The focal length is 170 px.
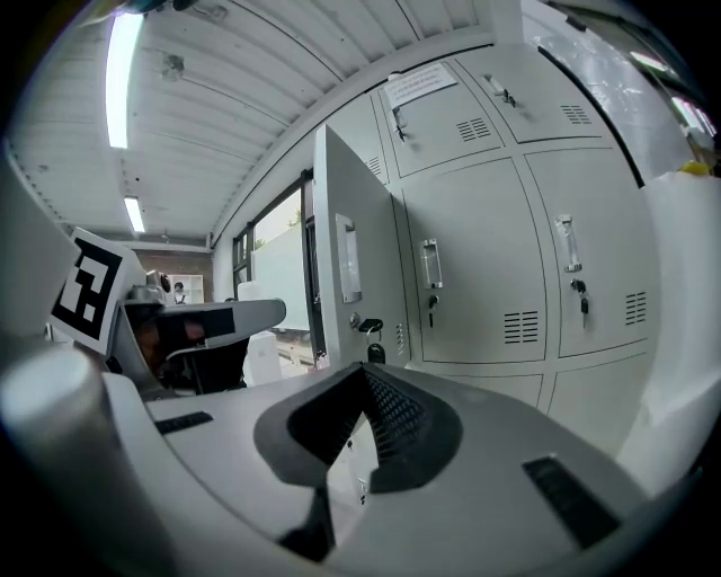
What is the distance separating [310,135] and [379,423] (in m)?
2.036

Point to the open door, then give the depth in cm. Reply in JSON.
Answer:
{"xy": [348, 282], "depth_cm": 20.2}

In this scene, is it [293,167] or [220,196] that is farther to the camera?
[220,196]

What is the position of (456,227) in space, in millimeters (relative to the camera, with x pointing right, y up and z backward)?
(195, 118, -322)

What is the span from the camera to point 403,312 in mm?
380

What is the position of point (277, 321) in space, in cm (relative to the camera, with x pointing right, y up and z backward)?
(-7.6, -3.4, -13.8)

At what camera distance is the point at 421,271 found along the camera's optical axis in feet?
1.205

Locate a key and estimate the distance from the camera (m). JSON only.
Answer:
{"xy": [370, 326], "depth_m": 0.198}

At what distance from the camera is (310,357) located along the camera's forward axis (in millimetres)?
1727

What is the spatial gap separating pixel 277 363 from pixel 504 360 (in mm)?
1651

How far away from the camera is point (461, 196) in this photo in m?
0.311

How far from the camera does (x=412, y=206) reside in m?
0.373

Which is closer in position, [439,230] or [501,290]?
[501,290]

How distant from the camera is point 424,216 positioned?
1.182 feet

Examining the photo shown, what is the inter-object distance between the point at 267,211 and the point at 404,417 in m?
3.046

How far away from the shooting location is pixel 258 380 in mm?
1222

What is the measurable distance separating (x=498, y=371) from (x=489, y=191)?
0.372 metres

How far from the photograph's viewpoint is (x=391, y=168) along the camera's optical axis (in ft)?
1.311

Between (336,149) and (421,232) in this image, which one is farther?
(421,232)
